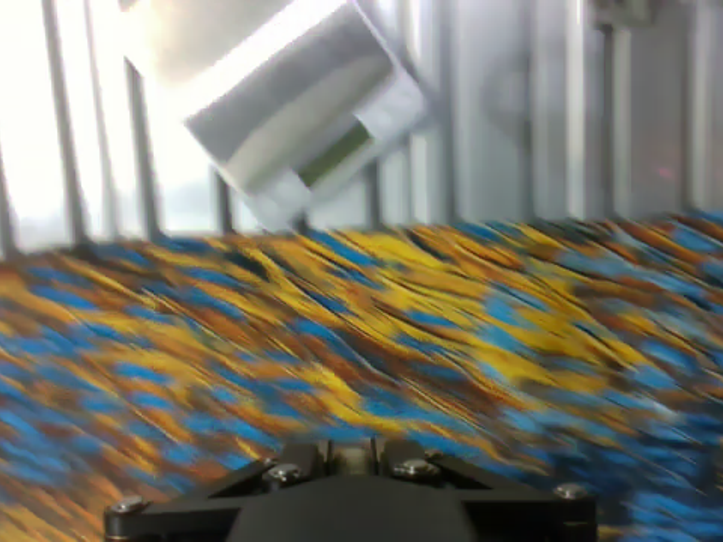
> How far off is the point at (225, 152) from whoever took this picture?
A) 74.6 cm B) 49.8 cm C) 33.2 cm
C
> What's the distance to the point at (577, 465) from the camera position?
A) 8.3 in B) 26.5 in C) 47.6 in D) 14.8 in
D
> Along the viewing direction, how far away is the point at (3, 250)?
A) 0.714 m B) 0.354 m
B
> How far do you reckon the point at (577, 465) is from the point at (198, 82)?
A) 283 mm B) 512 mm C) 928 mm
A
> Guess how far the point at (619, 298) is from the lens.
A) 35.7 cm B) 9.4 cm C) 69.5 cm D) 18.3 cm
A
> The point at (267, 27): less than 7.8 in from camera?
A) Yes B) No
B
